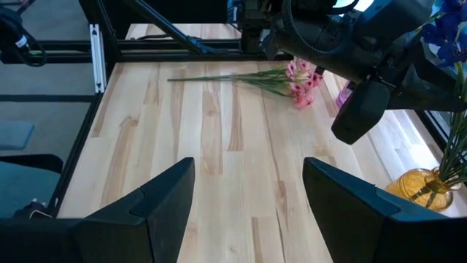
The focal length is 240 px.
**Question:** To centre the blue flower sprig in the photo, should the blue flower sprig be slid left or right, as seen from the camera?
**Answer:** left

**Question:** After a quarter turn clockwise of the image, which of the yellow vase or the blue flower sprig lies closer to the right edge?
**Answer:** the blue flower sprig

